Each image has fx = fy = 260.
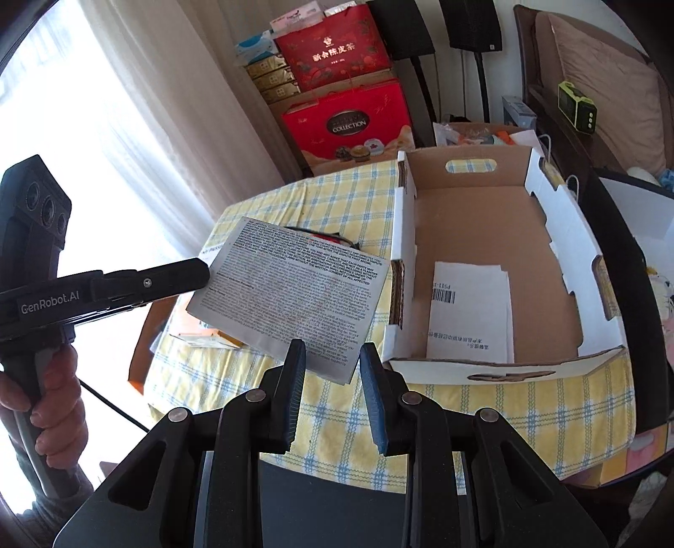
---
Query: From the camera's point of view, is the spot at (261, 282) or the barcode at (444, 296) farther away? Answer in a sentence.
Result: Between the barcode at (444, 296) and the spot at (261, 282), the one lying at greater depth is the barcode at (444, 296).
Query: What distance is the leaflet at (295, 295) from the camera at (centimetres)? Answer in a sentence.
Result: The estimated depth of the leaflet at (295, 295) from the camera is 13.6 centimetres.
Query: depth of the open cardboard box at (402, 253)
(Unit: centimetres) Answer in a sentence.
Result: The open cardboard box at (402, 253) sits 19.8 centimetres from the camera.
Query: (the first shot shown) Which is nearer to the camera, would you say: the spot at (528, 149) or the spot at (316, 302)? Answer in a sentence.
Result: Of the two, the spot at (528, 149) and the spot at (316, 302), the one nearest the camera is the spot at (316, 302).
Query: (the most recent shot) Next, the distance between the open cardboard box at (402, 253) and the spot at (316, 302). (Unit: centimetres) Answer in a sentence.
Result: The distance from the open cardboard box at (402, 253) to the spot at (316, 302) is 9.6 centimetres.
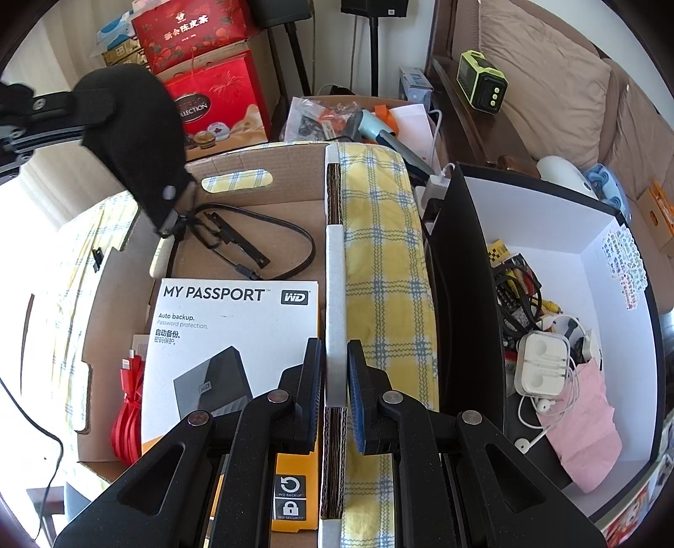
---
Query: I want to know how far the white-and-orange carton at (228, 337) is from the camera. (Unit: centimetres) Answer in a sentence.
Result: From the viewpoint of this photo, the white-and-orange carton at (228, 337) is 12.8 centimetres away.
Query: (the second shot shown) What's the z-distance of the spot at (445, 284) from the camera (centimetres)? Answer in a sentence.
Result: Looking through the camera, the spot at (445, 284) is about 22.4 centimetres away.
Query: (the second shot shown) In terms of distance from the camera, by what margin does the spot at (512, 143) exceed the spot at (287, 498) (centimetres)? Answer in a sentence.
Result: The spot at (512, 143) is more remote from the camera than the spot at (287, 498) by 20.4 centimetres.
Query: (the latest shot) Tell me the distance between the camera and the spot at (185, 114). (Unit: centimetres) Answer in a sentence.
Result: The spot at (185, 114) appears at a camera distance of 44.5 centimetres.
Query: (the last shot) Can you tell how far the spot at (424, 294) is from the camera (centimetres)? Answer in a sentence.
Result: From the lens, the spot at (424, 294) is about 18.2 centimetres away.
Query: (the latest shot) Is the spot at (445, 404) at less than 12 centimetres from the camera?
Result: no
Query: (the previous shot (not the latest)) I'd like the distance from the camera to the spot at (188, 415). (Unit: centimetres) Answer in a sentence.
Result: Relative to the camera, the spot at (188, 415) sits at a depth of 6.3 centimetres.
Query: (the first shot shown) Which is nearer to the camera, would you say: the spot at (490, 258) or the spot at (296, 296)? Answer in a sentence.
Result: Of the spot at (490, 258) and the spot at (296, 296), the one in front from the camera's view is the spot at (296, 296).
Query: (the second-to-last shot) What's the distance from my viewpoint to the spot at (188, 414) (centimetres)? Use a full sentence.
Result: The distance between the camera and the spot at (188, 414) comes out to 6.4 centimetres.
